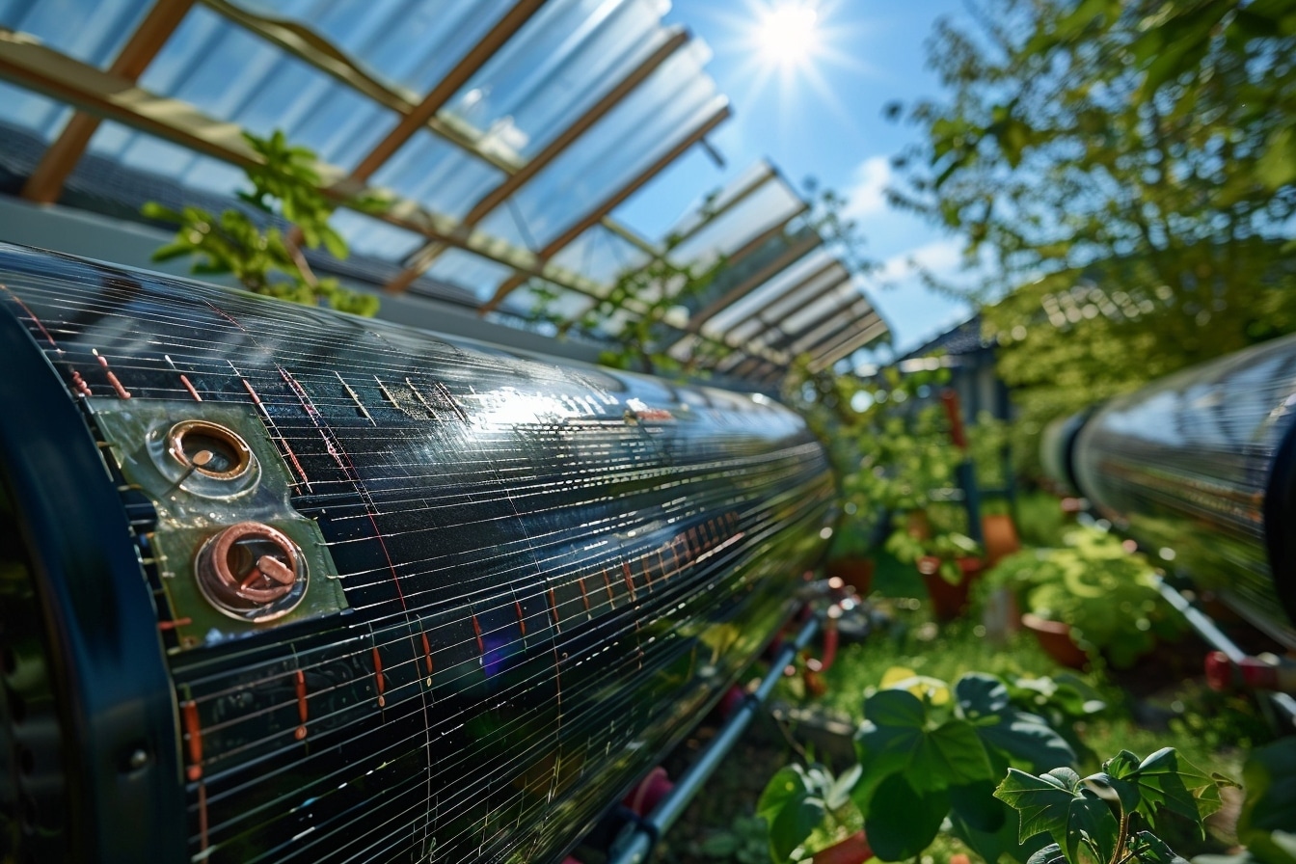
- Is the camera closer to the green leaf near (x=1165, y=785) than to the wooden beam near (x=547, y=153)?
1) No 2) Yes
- 2)
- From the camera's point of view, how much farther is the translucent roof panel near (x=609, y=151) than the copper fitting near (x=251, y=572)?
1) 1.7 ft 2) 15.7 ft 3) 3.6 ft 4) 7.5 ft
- 4)
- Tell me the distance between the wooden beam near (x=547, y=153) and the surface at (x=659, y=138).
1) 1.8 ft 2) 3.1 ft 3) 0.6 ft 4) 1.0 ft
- 1)
